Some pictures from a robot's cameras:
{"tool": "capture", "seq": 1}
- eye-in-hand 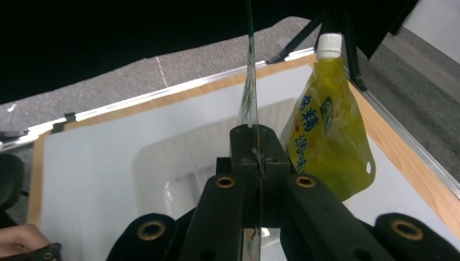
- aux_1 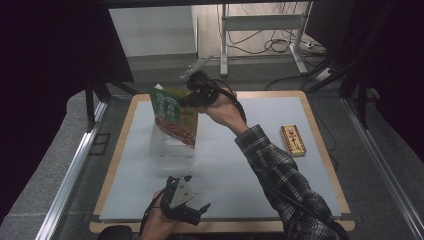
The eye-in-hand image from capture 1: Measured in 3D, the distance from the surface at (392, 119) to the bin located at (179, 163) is 1250 millimetres.
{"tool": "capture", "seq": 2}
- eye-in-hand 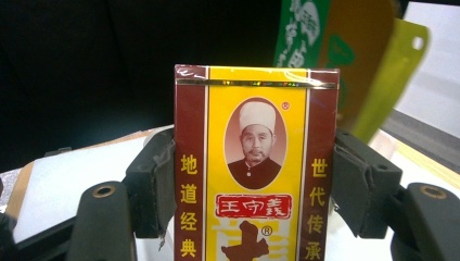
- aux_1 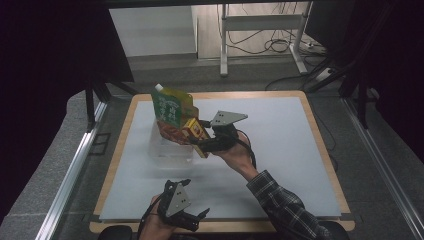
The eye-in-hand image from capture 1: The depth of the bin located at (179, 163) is 325 millimetres.
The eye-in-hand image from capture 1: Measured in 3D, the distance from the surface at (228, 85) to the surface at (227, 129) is 180 millimetres.
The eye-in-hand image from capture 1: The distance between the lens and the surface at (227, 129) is 307 millimetres.
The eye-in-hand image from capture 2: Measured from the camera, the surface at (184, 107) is 85 millimetres away.
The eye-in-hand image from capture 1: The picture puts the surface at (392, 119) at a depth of 1190 millimetres.
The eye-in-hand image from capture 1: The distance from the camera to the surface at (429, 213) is 314 millimetres.
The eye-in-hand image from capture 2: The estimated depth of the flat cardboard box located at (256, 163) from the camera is 88 millimetres.
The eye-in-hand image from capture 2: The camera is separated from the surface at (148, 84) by 1155 millimetres.
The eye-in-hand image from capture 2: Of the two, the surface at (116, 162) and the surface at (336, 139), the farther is the surface at (116, 162).
